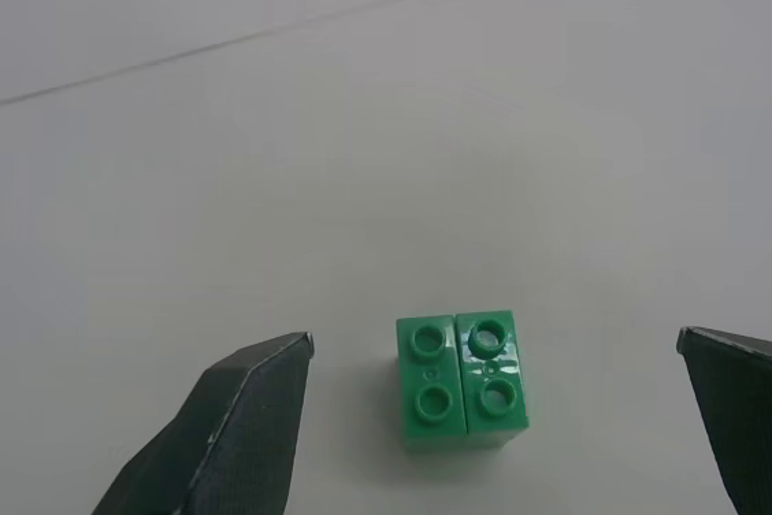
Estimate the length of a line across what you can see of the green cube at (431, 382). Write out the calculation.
Physical size ≈ 1.6 cm
Edge pixels: (401, 385), (460, 381)
Size in the image = √((460 - 401)² + (385 - 381)²) = 59 px
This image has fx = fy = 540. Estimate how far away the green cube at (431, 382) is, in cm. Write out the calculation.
Distance from the camera = focal length × physical size / size in the image = 540 × 1.6 / 59 = 14.6 cm
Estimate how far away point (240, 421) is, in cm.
6.7
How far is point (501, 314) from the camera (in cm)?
15.2
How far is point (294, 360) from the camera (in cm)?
9.2
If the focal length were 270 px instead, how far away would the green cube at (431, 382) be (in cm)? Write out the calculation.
Distance from the camera = focal length × physical size / size in the image = 270 × 1.6 / 59 = 7.3 cm
